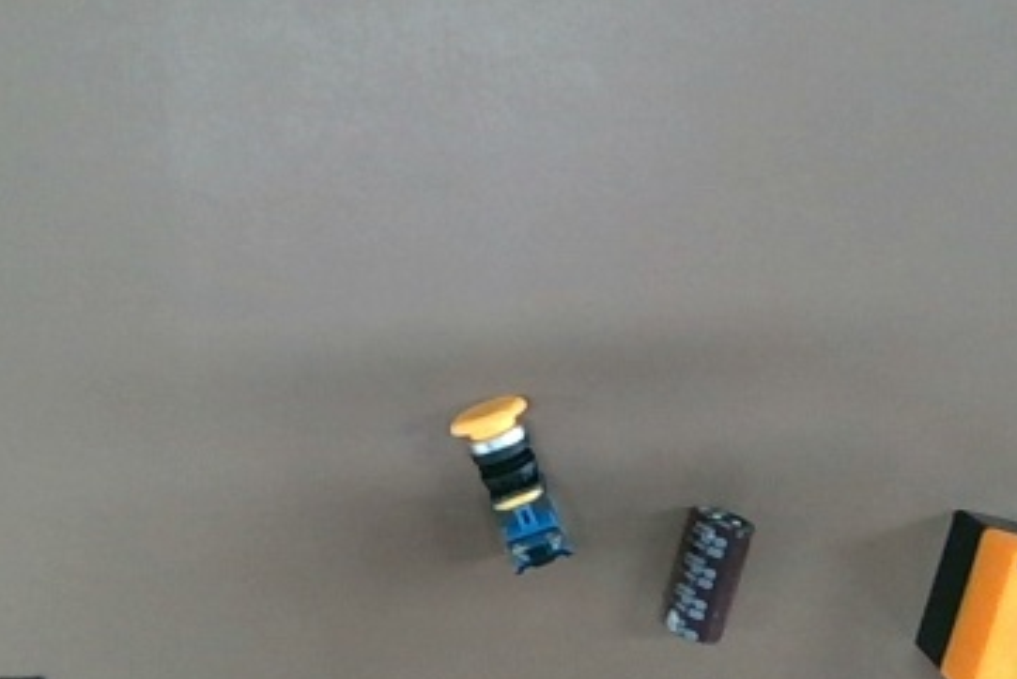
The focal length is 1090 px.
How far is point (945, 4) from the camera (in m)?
0.512
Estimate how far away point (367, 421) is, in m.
0.546
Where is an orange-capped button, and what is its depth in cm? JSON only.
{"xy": [505, 477], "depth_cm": 51.9}
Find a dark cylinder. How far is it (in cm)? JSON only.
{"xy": [714, 570], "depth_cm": 52.5}
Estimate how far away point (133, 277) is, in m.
0.538
